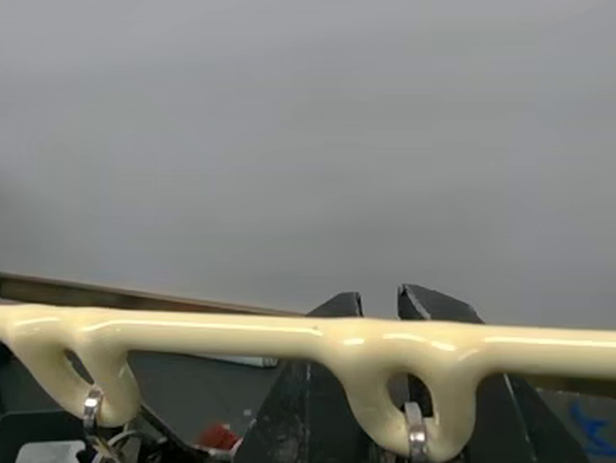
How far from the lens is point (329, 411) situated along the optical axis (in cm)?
6.8

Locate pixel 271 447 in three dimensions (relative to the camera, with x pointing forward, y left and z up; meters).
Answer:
(0.065, 0.004, -0.022)

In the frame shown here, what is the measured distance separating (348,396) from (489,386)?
0.055ft

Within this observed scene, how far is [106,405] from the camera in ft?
0.255

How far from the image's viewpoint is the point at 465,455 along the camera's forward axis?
6.5cm

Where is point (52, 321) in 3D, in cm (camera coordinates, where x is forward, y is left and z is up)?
(7.1, 2.7, -1.0)

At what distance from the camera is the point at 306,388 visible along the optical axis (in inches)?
2.79

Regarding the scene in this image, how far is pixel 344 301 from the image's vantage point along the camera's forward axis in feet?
0.306

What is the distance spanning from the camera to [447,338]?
63mm

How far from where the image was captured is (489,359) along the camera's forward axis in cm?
6.2

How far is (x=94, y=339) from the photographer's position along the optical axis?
0.229 feet

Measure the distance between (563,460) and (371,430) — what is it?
0.019 metres

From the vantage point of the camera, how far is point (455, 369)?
0.062 m

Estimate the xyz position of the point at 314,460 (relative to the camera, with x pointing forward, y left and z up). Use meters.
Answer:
(0.063, -0.001, -0.022)
